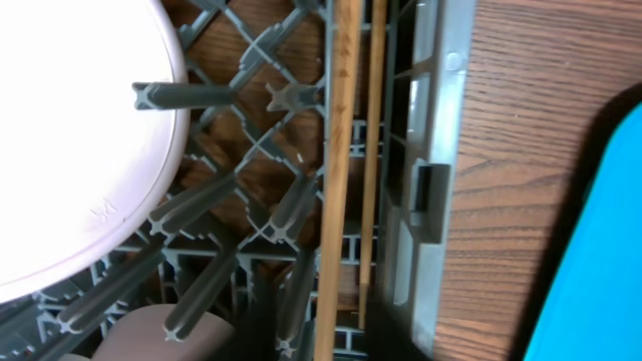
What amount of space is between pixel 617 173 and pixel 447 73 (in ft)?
0.571

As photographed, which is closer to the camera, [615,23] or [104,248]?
[104,248]

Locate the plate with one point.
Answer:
(70, 150)

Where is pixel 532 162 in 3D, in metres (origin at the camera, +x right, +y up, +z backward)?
(0.133, 0.012, -0.205)

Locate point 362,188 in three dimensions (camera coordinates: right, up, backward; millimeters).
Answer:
(26, -4, -210)

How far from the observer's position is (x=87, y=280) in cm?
23.7

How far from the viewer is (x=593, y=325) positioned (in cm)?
22.6

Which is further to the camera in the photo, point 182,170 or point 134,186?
point 182,170

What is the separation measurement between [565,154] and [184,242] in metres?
0.257

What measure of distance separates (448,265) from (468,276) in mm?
16

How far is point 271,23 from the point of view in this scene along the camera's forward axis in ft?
0.645

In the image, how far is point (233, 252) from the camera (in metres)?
0.218

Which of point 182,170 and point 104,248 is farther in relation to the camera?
point 182,170

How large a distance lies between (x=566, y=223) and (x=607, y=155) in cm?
4.8

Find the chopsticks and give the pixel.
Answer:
(336,181)

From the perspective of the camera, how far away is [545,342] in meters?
0.232

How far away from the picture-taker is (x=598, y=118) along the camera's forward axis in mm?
195

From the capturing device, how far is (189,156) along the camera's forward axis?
217mm

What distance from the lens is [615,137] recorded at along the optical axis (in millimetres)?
187
